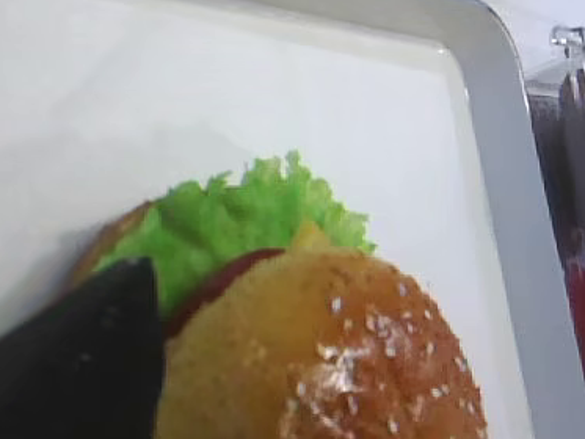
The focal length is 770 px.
How far left or right should I steer the arm to line up with the sesame bun near (320, 430)?
My estimate is 1.1 cm left.
In the gripper's own coordinates, how far up or down is the sesame bun near (320, 430) from its approach axis?
Approximately 2.3 cm down.
What is the remaining forward travel for the fingers to reach the sesame bun near (320, 430)?
That'd be 0.6 cm.
